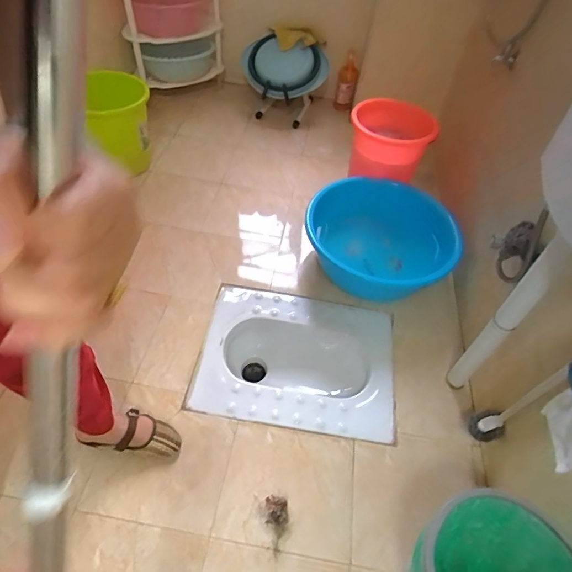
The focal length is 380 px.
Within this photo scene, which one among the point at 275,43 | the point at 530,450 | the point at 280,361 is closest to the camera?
the point at 530,450

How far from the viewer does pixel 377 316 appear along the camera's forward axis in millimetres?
1187

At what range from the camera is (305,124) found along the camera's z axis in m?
1.844

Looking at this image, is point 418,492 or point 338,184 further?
point 338,184

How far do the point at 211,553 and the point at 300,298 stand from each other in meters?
0.716

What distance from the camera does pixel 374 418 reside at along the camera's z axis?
101.4cm

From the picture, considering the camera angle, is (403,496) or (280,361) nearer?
(403,496)

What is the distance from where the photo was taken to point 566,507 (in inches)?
27.28

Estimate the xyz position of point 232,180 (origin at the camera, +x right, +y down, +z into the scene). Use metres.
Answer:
(-0.218, -0.430, 1.562)

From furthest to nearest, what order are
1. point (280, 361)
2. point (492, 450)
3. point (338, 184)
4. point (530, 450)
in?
1. point (338, 184)
2. point (280, 361)
3. point (492, 450)
4. point (530, 450)

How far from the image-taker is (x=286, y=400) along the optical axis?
102.6 centimetres

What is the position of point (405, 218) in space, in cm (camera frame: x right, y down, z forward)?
(39.2, -22.0, 125.4)

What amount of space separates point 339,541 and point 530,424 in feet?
1.547

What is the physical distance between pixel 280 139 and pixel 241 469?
1457 millimetres

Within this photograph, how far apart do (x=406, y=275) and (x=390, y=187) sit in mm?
294

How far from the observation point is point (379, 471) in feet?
2.948

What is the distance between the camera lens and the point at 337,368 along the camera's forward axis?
114.3cm

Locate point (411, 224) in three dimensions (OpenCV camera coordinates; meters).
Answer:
(0.411, -0.200, 1.252)

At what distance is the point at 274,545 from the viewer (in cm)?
80.0

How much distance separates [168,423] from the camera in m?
0.933

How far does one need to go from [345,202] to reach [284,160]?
51.3cm

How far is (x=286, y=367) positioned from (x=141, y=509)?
0.542 metres

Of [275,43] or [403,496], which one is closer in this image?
[403,496]
